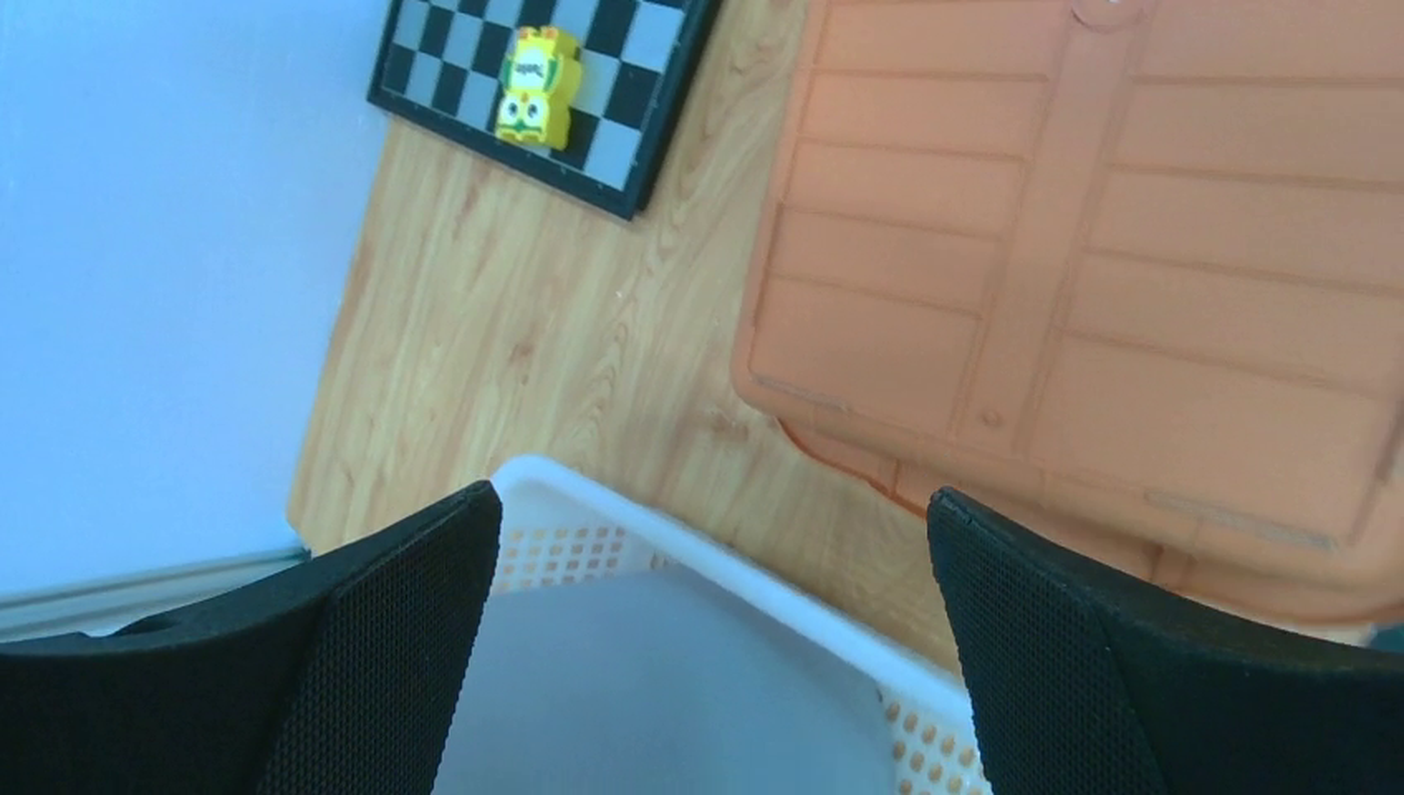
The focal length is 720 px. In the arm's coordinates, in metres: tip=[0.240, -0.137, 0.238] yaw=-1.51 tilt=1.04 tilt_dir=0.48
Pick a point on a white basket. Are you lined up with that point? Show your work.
White basket: at (581, 534)
Where the gripper would land if lowered straight down: (917, 471)
Gap right in the image ≈ -0.208 m
Gap up in the image ≈ -0.047 m
Image right, in the arm's axes = (cos(yaw), sin(yaw)) = (cos(-1.51), sin(-1.51)) = (0.061, -0.998)
Image up, in the arm's axes = (-sin(yaw), cos(yaw)) = (0.998, 0.061)
Move = gap right × image right + gap up × image up = -0.208 × (0.061, -0.998) + (-0.047) × (0.998, 0.061) = (-0.060, 0.205) m
Goal = tip + move = (0.240, -0.137) + (-0.060, 0.205) = (0.180, 0.068) m
Length of the move = √((-0.060)² + 0.205²) = 0.214 m
Lined up (within 0.02 m)? 0.214 ≥ 0.02, so no
